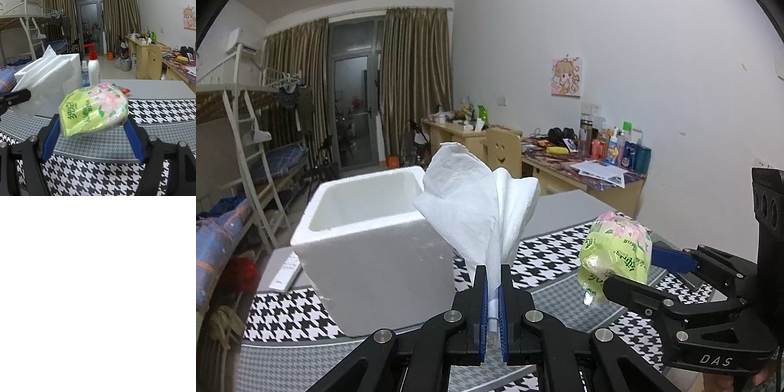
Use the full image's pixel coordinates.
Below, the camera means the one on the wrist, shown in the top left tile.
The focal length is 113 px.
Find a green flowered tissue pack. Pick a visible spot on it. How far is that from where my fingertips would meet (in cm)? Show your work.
Where the fingertips would meet: at (93, 117), depth ≈ 12.9 cm
Green flowered tissue pack: at (94, 107), depth ≈ 11.0 cm
Ahead = object depth − fingertip depth = 11.0 − 12.9 = -1.9 cm
Right of the fingertips ≈ 0.1 cm
Down from the fingertips ≈ -1.6 cm
Distance = √(ahead² + right² + down²) = √((-1.9)² + 0.1² + (-1.6)²) = 2.5 cm
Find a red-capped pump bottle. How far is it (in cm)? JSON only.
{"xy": [93, 66], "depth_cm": 35.5}
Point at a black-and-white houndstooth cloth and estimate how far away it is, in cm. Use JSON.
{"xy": [165, 108], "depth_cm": 32.3}
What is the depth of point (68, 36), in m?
3.420
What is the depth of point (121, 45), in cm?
293.3
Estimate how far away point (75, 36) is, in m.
3.561
